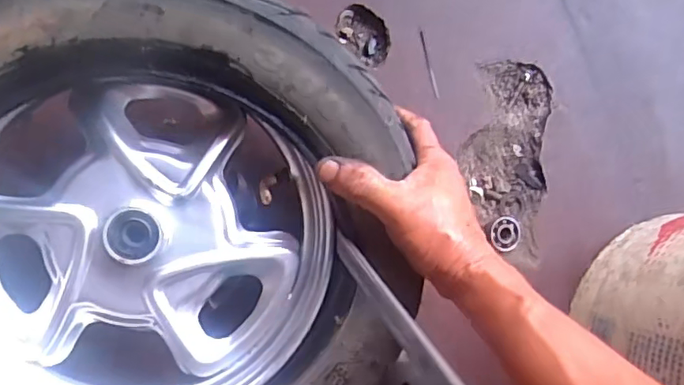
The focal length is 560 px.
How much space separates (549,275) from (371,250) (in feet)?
0.695

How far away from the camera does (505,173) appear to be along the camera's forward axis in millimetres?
533

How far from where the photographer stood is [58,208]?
37.0 cm

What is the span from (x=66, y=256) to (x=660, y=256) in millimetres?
455

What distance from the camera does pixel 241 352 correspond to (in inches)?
15.80

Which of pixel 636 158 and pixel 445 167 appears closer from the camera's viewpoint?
pixel 445 167

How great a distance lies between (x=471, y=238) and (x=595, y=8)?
0.320 meters

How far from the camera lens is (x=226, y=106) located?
0.401 metres

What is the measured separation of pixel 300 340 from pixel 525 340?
158mm

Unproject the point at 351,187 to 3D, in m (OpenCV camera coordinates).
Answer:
(0.006, -0.003, 0.359)

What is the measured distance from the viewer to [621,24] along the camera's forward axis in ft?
1.783

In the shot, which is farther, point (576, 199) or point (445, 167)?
point (576, 199)

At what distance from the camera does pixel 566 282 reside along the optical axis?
53.1 centimetres

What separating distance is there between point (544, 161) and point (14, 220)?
445 millimetres

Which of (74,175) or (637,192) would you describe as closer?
(74,175)

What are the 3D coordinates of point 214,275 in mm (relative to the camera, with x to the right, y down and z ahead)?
(-90, 59, 394)

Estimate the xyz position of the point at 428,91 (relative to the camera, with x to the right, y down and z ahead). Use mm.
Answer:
(79, -92, 506)

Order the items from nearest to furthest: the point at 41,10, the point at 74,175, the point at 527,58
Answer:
the point at 41,10
the point at 74,175
the point at 527,58

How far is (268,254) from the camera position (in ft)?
1.324

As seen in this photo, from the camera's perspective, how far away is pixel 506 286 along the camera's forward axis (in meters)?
0.329

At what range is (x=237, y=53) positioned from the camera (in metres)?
0.348

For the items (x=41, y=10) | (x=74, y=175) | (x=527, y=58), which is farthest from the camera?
(x=527, y=58)

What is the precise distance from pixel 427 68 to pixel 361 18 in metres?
0.075
